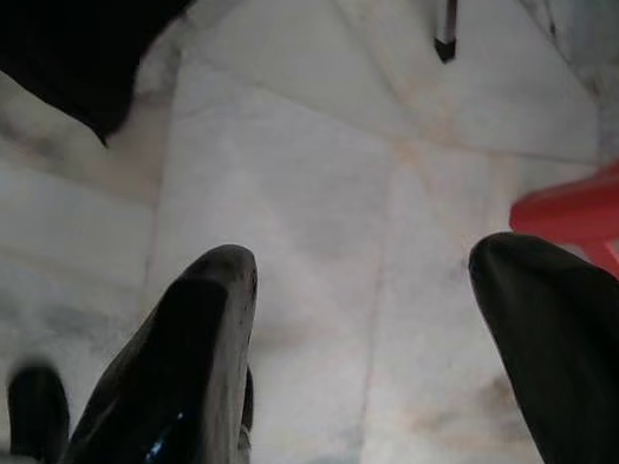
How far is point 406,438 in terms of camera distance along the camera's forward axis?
64.2cm

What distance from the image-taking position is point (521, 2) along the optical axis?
2.198 ft

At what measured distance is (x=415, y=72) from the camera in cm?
64.5

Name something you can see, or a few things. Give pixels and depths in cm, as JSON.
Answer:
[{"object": "marble floor", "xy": [303, 164], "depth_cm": 63.4}]

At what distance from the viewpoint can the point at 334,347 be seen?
2.078 feet

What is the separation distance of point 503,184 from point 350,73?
255mm

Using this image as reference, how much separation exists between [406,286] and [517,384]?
565mm

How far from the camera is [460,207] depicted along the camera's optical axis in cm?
64.6

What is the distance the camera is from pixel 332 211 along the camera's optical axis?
2.083 ft

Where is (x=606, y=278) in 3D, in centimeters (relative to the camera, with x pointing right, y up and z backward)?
(4.4, -0.7, -7.2)

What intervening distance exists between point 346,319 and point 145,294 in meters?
0.266

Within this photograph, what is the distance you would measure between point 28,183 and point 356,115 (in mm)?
441

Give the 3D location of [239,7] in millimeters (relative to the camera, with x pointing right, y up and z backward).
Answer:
(-94, 301, -634)

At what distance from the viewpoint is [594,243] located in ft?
1.822

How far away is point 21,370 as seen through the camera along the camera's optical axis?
60.5 cm
